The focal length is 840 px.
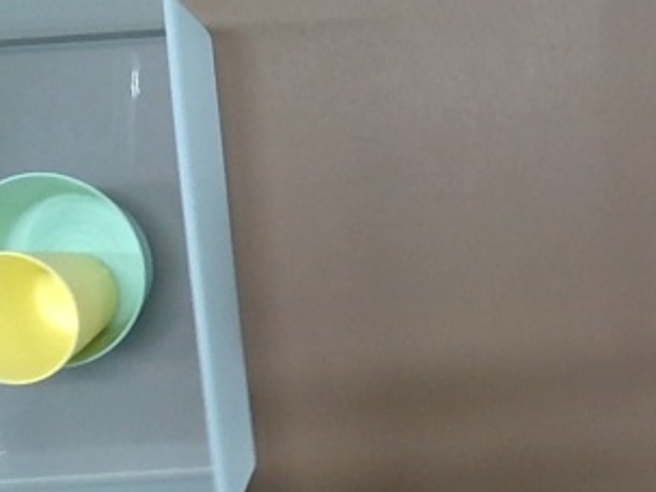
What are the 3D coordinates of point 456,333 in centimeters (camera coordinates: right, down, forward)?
(8.7, 5.9, 55.7)

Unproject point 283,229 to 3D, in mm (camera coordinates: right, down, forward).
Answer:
(-27, -10, 569)

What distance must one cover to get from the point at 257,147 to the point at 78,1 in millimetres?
133

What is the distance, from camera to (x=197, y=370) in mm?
587

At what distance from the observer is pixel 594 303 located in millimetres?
541

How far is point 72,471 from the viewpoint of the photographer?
60.7 cm

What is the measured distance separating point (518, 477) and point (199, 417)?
0.224 m

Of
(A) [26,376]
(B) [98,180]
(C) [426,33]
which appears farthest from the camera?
(B) [98,180]

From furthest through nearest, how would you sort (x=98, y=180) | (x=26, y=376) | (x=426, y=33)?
(x=98, y=180) > (x=426, y=33) > (x=26, y=376)

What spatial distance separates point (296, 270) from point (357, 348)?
0.066 metres

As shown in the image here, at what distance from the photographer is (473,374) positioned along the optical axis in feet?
1.828

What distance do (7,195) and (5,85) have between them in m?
0.073

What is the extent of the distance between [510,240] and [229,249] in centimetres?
18.4

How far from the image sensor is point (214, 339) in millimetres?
496

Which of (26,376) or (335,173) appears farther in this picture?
(335,173)

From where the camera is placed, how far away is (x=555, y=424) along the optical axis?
0.551 m

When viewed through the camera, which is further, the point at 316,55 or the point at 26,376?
the point at 316,55

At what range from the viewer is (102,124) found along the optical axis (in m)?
0.583

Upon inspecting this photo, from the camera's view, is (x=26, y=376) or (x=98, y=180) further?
(x=98, y=180)

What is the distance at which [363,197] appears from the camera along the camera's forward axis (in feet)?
1.834

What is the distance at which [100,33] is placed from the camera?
22.60 inches

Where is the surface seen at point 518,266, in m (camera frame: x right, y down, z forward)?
(0.127, 0.014, 0.546)

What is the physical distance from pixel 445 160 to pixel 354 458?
0.698 ft
